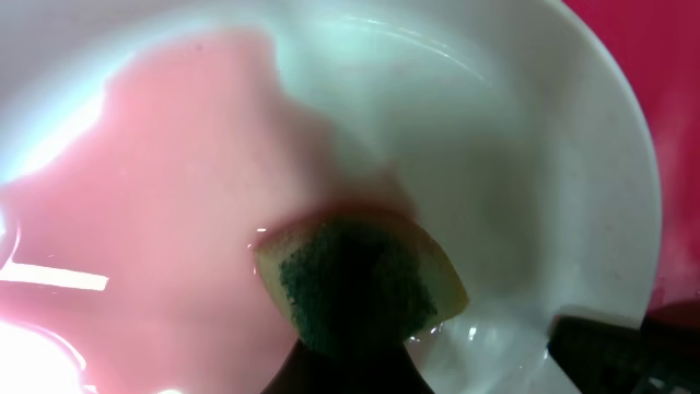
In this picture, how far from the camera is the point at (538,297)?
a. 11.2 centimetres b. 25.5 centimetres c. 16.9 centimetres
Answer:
a. 11.2 centimetres
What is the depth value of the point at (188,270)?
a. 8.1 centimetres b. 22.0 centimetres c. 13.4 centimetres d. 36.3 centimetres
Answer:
a. 8.1 centimetres
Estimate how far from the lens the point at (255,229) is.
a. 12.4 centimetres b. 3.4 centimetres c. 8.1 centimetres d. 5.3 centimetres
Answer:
c. 8.1 centimetres
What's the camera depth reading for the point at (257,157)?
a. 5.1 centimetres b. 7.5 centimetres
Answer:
b. 7.5 centimetres
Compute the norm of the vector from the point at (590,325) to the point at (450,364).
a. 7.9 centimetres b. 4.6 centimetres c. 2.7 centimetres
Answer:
b. 4.6 centimetres
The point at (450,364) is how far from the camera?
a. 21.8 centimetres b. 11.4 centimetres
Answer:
b. 11.4 centimetres
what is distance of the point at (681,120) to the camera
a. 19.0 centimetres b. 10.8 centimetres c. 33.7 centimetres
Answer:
b. 10.8 centimetres
